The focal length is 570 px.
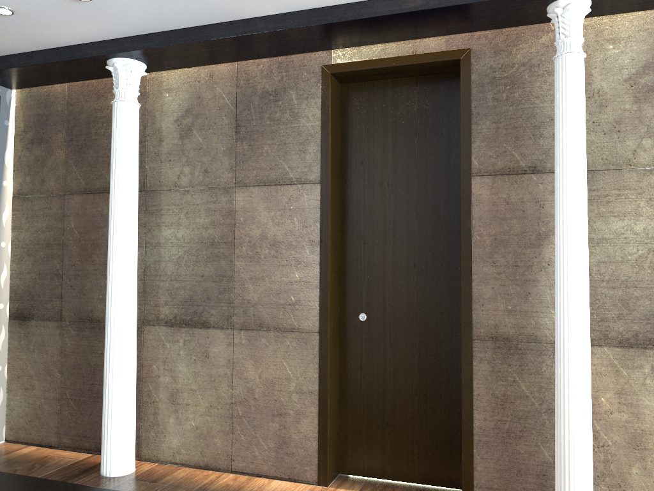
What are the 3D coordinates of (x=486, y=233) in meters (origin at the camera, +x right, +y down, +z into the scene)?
(0.98, -0.08, 3.45)

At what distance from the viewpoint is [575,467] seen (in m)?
2.96

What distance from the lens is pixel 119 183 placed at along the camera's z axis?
3.97 m

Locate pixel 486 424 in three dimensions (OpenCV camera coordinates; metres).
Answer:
(0.96, 1.08, 3.41)

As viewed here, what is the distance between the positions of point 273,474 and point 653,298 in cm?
261

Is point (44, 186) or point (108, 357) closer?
point (108, 357)

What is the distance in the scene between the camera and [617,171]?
3.23 m

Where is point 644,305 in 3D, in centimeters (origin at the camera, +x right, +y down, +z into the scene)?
(177, 33, 316)

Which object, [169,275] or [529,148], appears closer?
[529,148]

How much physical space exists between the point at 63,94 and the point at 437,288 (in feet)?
10.9

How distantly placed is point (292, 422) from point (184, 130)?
2.23m

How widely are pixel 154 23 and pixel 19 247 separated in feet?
7.40

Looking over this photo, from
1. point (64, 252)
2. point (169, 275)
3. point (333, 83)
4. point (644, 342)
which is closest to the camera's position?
point (644, 342)

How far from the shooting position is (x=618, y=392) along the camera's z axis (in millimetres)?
3187

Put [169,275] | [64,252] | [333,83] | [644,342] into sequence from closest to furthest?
[644,342] → [333,83] → [169,275] → [64,252]

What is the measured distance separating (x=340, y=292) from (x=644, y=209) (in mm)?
1950

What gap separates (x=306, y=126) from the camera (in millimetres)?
3869

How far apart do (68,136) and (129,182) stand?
0.96 m

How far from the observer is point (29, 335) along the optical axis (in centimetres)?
458

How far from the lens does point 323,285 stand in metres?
3.78

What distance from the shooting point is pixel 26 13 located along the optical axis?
138 inches

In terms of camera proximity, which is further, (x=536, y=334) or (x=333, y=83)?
(x=333, y=83)

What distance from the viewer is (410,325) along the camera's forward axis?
12.5 feet
